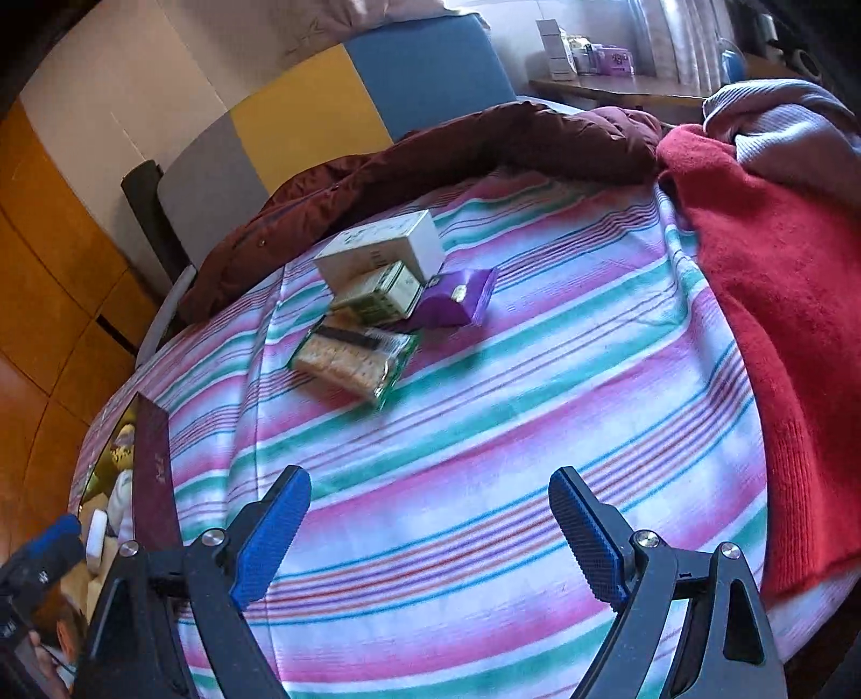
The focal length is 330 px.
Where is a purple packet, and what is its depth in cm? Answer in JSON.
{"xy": [456, 299], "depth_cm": 21.6}
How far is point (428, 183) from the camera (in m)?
0.379
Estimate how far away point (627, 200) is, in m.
0.259
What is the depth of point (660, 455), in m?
0.139
